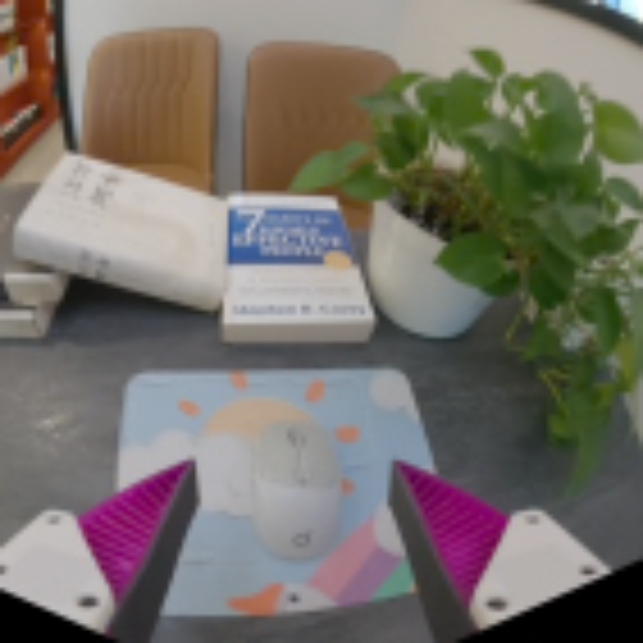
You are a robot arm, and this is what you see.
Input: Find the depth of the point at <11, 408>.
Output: 27.1 cm.
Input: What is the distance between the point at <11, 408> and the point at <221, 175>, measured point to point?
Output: 121.8 cm.
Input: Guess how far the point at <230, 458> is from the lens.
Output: 29.1 cm.
